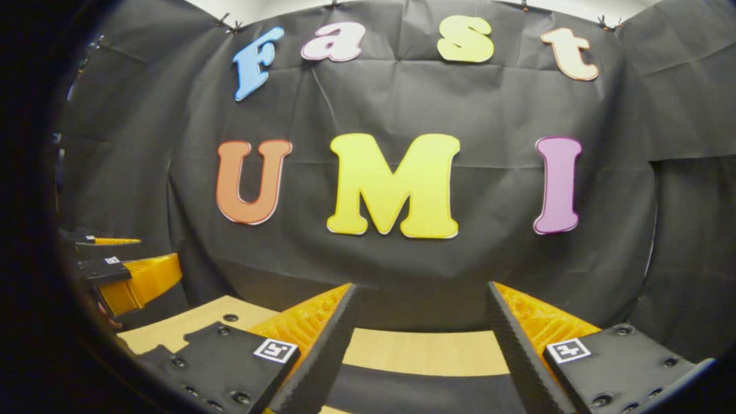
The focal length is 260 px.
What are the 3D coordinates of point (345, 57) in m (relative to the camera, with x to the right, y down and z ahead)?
(-0.097, -0.526, 0.667)

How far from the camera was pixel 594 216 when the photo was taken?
519 mm

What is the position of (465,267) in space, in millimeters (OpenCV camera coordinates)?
(245, 185, 603)

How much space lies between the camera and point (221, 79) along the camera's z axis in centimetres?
71.7

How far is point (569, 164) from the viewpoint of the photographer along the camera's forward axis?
1.727ft

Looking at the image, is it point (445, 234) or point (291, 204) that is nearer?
point (445, 234)

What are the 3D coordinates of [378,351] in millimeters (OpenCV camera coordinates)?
(3, 462, 607)

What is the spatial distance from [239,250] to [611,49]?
5.429ft

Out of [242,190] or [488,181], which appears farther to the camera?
[242,190]

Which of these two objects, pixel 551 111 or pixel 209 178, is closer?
pixel 551 111

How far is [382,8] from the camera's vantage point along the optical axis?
25.39 inches

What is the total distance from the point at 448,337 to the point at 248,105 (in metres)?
1.052

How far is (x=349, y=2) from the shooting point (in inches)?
26.32

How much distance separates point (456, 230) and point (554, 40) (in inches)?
33.89

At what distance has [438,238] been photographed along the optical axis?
0.624 meters

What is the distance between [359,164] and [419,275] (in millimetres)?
367

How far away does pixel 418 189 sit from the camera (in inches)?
24.43

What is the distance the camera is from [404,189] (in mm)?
631

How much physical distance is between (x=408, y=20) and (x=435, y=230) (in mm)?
778

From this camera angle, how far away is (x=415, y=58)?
24.90 inches

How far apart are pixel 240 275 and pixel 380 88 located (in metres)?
0.785
